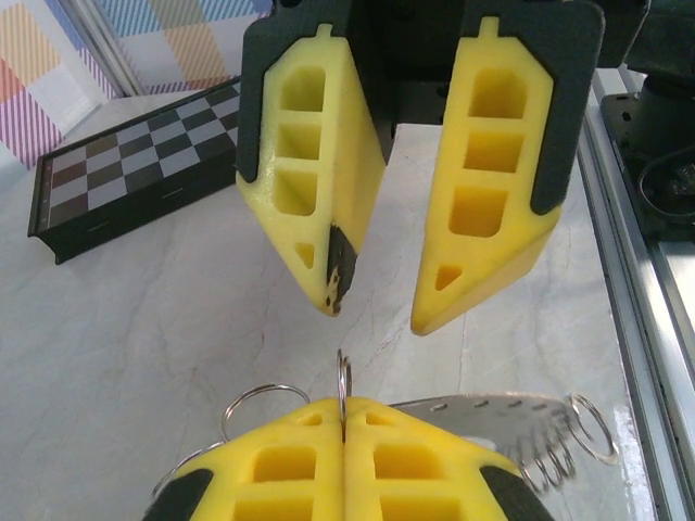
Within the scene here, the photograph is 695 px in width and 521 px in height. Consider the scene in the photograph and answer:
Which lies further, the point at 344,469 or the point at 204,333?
the point at 204,333

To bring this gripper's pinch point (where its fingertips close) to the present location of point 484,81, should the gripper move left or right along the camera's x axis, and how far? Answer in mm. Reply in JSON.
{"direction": "right", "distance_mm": 28}

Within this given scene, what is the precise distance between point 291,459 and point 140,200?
0.421 metres

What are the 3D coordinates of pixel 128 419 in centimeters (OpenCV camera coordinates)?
(-14.8, 10.9, 29.3)

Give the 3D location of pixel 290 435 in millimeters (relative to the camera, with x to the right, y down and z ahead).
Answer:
(-9, 30, 74)

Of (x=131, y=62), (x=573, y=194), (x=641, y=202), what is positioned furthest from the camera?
(x=131, y=62)

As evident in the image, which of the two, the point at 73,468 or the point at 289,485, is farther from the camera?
the point at 73,468

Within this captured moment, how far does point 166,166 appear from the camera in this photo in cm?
44.7

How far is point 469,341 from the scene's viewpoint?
0.280m

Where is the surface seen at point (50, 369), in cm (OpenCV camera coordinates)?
(-23.4, 8.7, 33.9)

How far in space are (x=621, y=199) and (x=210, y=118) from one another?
0.431 meters

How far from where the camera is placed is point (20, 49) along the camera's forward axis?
24.44 inches

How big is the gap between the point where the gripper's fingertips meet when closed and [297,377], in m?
0.203

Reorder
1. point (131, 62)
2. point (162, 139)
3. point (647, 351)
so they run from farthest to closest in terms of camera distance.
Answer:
point (131, 62) → point (162, 139) → point (647, 351)

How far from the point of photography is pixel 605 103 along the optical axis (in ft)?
1.363

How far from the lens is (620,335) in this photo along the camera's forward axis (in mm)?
262

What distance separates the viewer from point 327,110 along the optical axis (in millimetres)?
95

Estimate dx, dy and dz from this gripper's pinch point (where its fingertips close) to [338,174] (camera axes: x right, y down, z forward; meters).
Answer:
(-0.002, -0.055, 0.005)

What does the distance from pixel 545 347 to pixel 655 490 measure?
0.087 metres

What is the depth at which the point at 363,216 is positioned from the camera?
4.81 inches

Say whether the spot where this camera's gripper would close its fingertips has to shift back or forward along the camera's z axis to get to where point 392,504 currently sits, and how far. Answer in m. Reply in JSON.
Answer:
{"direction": "back", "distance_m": 0.034}

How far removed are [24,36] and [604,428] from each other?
846 millimetres

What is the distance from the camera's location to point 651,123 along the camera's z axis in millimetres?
324

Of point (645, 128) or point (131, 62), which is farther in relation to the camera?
point (131, 62)

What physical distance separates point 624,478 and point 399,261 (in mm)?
195

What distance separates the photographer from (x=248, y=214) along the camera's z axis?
0.428m
